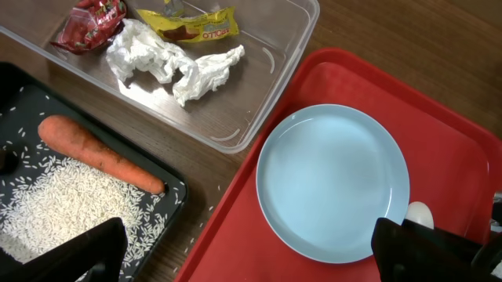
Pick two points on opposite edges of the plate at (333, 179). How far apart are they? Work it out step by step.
Physical size ≈ 18.5 cm
Edges: (279, 237), (383, 128)
Size in pixels = √((383 - 279)² + (237 - 128)²) = 151 px
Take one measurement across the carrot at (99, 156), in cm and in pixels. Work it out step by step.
Physical size ≈ 14.8 cm
Edges: (42, 122), (159, 193)
Size in pixels = √((159 - 42)² + (193 - 122)²) = 137 px
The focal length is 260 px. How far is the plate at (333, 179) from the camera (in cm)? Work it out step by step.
Depth = focal length · physical size / size in pixels = 260 · 18.5 / 151 = 31.9 cm
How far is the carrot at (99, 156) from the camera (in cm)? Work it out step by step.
Depth = focal length · physical size / size in pixels = 260 · 14.8 / 137 = 28.1 cm
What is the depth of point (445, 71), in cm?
36.5
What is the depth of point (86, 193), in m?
0.294
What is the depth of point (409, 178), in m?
0.327
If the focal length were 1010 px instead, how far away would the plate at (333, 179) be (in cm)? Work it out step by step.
Depth = focal length · physical size / size in pixels = 1010 · 18.5 / 151 = 123.7 cm
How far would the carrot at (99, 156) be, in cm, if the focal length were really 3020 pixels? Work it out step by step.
Depth = focal length · physical size / size in pixels = 3020 · 14.8 / 137 = 326.2 cm
